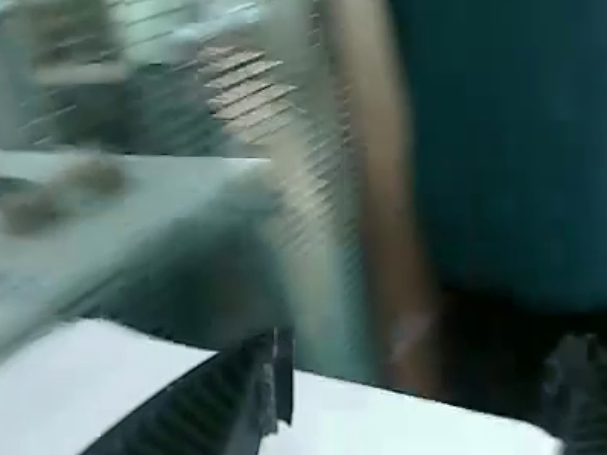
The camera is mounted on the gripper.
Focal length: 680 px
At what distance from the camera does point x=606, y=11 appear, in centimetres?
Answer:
58.3
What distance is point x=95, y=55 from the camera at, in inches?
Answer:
33.1
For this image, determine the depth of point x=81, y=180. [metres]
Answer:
0.835
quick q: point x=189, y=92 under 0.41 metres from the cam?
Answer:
no
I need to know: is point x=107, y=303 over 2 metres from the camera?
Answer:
no
